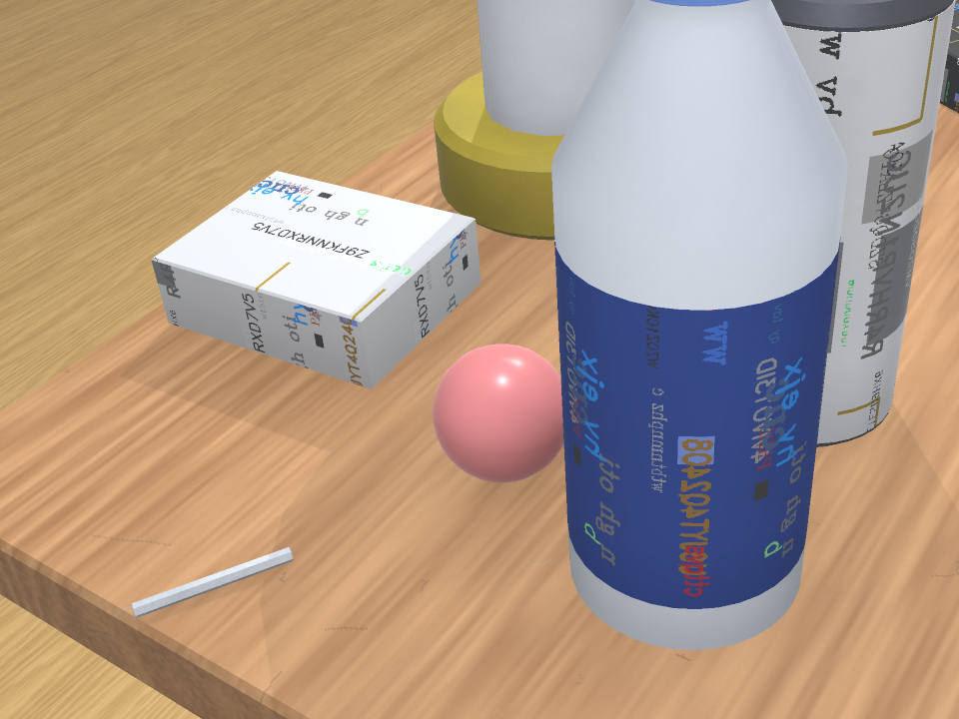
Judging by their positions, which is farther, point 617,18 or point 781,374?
point 617,18

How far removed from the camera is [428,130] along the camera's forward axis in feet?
1.803

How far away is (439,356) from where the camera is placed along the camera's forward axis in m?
0.412

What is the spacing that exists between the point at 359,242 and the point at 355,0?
8.373 feet

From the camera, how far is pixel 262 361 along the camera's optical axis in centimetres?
41.7

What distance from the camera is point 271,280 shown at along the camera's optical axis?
0.405 metres

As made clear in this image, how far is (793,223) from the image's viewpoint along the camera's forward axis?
0.236 m

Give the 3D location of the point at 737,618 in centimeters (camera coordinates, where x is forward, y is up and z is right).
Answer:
(30.0, -6.3, 6.3)

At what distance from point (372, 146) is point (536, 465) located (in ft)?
6.372

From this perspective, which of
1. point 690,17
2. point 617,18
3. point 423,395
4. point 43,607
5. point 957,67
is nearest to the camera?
point 690,17

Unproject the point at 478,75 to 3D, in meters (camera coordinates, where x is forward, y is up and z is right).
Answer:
(0.508, 0.117, -0.001)

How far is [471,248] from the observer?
1.415ft

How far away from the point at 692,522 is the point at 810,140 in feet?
0.297

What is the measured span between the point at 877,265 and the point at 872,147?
0.117 ft

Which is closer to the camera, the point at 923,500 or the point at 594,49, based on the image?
the point at 923,500

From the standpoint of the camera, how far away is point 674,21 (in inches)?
9.00

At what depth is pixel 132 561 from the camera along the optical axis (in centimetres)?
34.5
